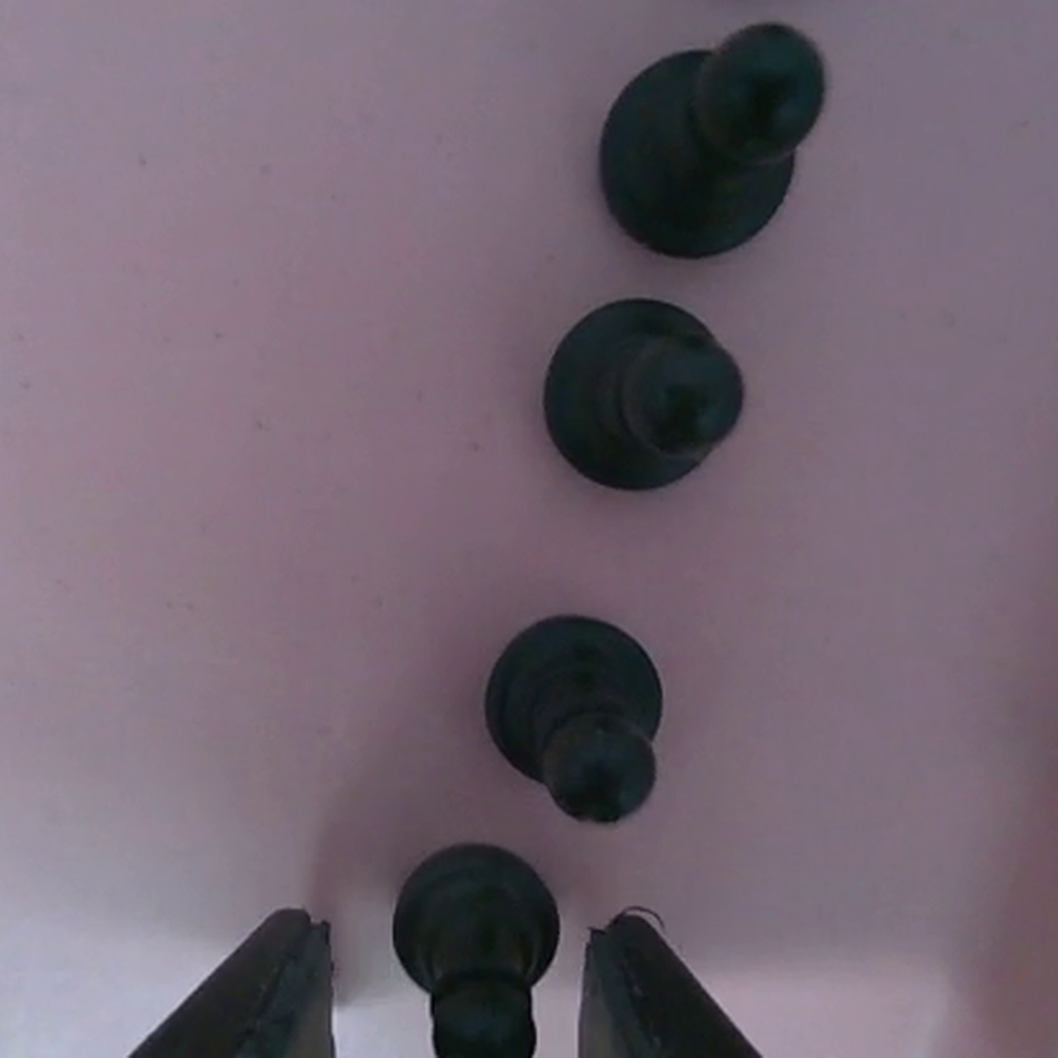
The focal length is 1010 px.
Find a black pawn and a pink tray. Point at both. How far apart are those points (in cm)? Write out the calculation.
Black pawn: pixel (473, 923), depth ≈ 8.9 cm
Pink tray: pixel (109, 502), depth ≈ 9.0 cm
Difference across the image ≈ 5.0 cm
Depth difference = 9.0 - 8.9 = 0.1 cm
Distance = √(difference across the image² + depth difference²) = √(5.0² + 0.1²) = 5.0 cm
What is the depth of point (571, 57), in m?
0.08
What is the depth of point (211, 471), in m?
0.09
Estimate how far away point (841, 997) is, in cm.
10.1
